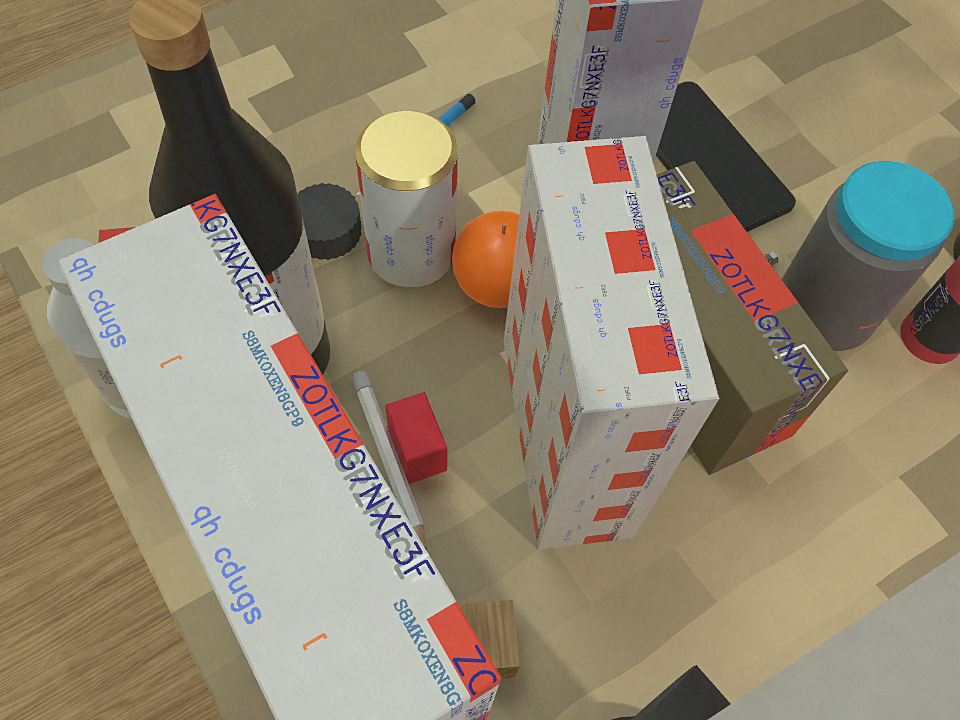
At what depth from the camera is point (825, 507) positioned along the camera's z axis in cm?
61.8

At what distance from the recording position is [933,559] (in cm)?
60.4

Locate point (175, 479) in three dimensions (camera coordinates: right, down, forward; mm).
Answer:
(-96, 38, 293)

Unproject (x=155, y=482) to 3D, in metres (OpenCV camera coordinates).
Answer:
(-0.213, 0.080, 0.608)

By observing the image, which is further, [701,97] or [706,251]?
[701,97]

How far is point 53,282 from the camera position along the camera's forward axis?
1.660 ft

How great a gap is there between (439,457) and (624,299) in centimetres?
20.2

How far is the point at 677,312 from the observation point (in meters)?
0.436

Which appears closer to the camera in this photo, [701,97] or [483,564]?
[483,564]

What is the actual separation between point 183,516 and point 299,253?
0.263m

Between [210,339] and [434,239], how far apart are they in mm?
335

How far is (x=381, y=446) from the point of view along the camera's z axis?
24.24 inches

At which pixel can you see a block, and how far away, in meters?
[417, 437], 0.585 meters

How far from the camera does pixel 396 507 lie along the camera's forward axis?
0.956 ft

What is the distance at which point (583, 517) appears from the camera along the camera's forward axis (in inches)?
21.57

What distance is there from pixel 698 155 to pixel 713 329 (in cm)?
23.7

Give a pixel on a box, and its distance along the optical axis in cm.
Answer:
(600, 341), 42.7 cm

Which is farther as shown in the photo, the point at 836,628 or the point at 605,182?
the point at 836,628

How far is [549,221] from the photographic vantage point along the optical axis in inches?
18.04
